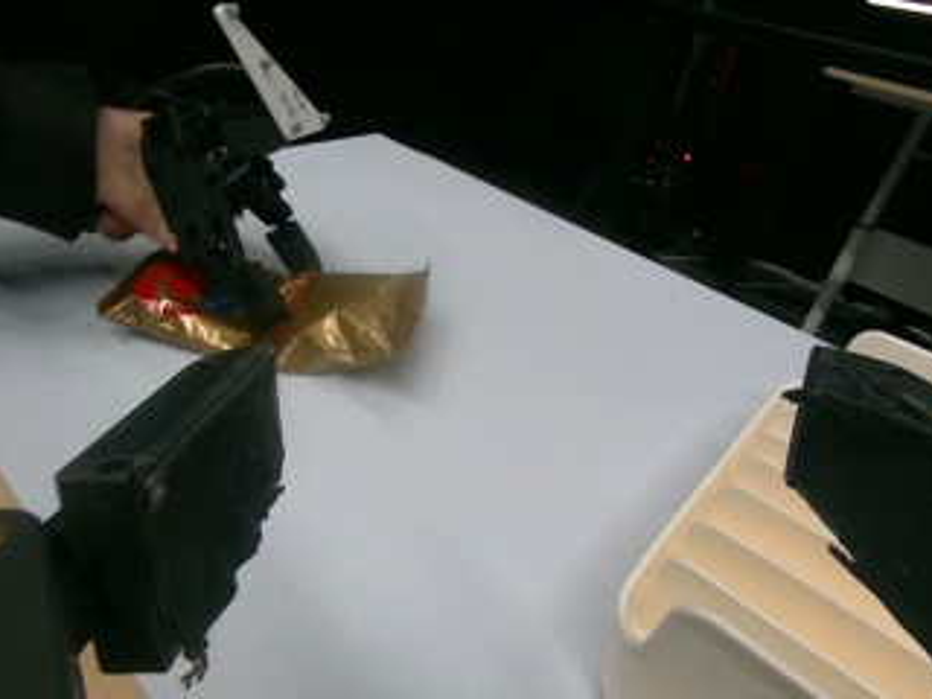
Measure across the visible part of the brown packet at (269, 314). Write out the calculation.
Actual size: about 18.8 cm
Opposite edges: (97, 303), (414, 324)
Size in the image = sqrt((414 - 97)^2 + (324 - 303)^2) = 318 px
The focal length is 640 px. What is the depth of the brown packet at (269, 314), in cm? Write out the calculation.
Depth = focal length * actual size / size in the image = 640 * 18.8 / 318 = 37.8 cm
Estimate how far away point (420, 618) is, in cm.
25.4
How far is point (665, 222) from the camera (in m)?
2.05
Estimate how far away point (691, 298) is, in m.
0.53
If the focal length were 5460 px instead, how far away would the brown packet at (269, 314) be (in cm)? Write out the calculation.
Depth = focal length * actual size / size in the image = 5460 * 18.8 / 318 = 322.8 cm
